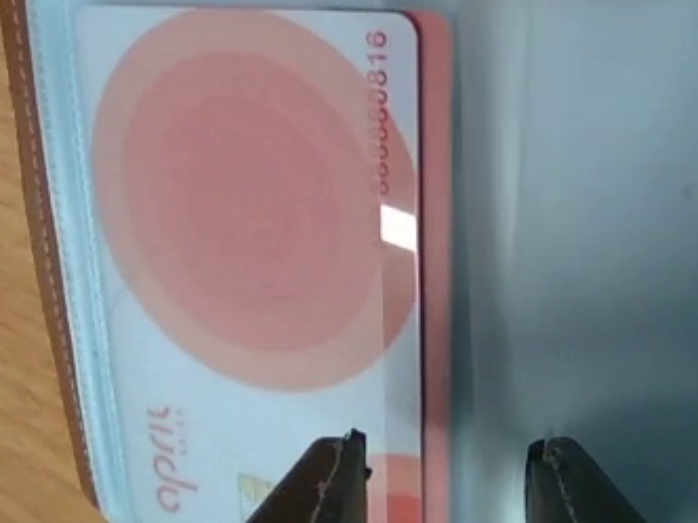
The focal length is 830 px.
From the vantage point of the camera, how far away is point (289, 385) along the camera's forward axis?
0.389ft

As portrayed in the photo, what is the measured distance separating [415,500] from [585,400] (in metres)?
0.03

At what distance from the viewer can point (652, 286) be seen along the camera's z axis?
80 millimetres

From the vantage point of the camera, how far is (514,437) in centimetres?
10.0

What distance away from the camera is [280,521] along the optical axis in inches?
2.90

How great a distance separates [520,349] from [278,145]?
40 mm

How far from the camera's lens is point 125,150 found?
0.12 metres

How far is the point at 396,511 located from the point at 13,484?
0.352ft

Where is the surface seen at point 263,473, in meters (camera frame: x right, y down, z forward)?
(-0.012, 0.031, 0.127)

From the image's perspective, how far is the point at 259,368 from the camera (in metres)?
0.12

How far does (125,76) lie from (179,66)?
0.40 inches

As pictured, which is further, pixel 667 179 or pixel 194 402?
pixel 194 402

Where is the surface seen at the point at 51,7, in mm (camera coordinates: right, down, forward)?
(-43, -37, 121)

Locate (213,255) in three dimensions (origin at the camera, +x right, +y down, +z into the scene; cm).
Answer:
(-1.9, -0.1, 11.8)

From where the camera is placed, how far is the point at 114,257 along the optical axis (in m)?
0.13

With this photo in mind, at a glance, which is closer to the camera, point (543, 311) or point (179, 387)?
point (543, 311)

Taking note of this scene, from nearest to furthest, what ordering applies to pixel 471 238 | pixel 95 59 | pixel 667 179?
1. pixel 667 179
2. pixel 471 238
3. pixel 95 59

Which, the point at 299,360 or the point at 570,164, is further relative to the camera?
the point at 299,360

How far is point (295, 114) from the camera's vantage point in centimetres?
10.3

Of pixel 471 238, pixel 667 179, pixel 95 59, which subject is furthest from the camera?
pixel 95 59

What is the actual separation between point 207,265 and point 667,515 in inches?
2.67

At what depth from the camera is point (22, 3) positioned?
130 mm
